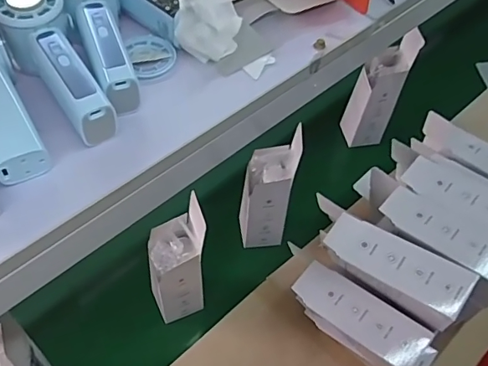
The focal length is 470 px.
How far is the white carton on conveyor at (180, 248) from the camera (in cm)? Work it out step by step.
Endpoints: (192, 190), (188, 315)
Physical span ~ 19.4 cm
Apparent span = sqrt((192 - 188)**2 + (315 - 190)**2) = 125 px
Depth = focal length * physical span / apparent span = 470 * 19.4 / 125 = 72.9 cm
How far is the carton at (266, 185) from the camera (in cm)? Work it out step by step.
Endpoints: (300, 122), (270, 246)
Physical span ~ 22.0 cm
Apparent span = sqrt((300 - 270)**2 + (246 - 122)**2) = 128 px
Depth = focal length * physical span / apparent span = 470 * 22.0 / 128 = 80.8 cm
